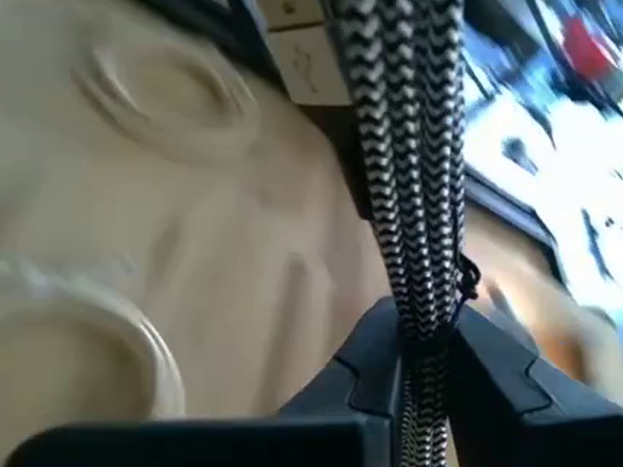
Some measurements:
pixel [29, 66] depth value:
41.6 cm.
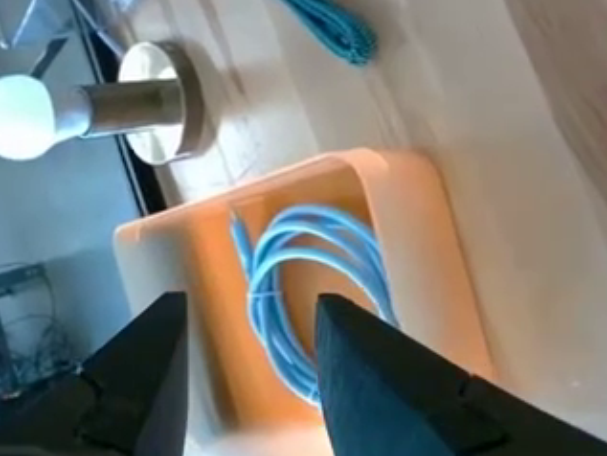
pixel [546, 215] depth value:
31.0 cm.
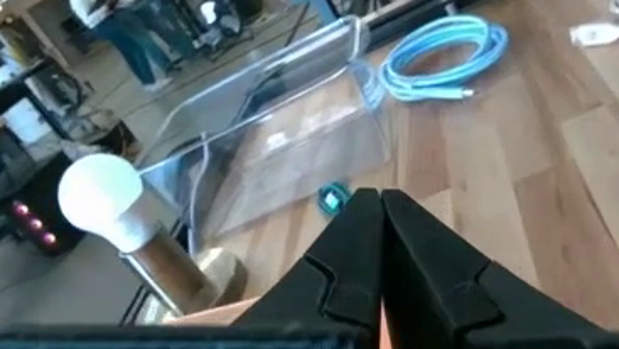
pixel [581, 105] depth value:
40.4 cm.
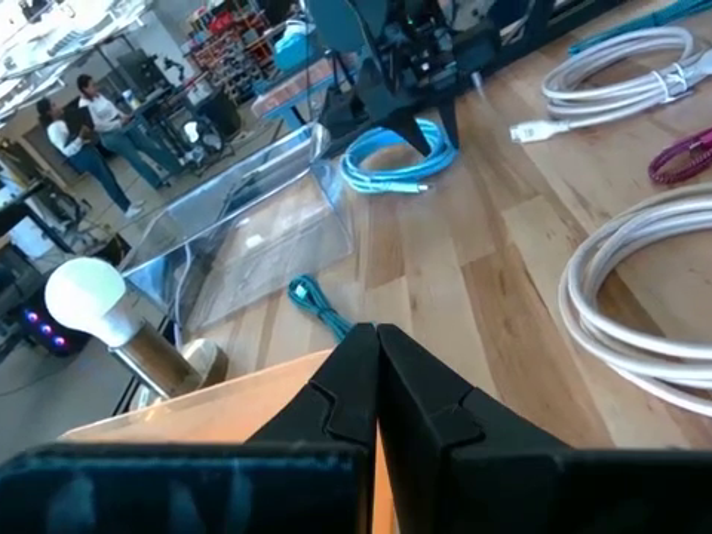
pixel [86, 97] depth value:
460.6 cm.
